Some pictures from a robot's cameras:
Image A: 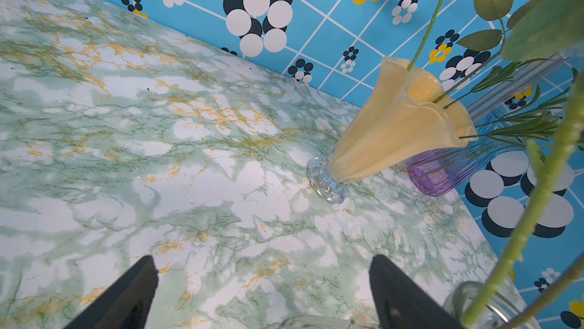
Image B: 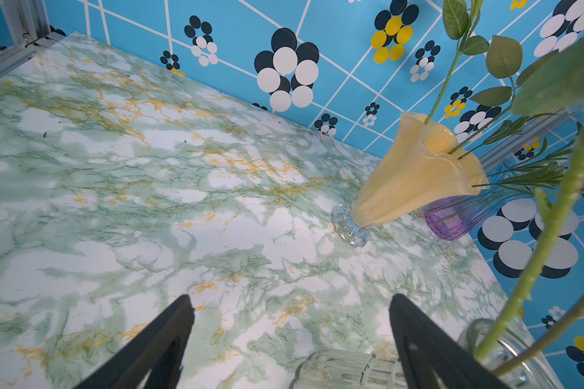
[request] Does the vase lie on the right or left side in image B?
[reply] Right.
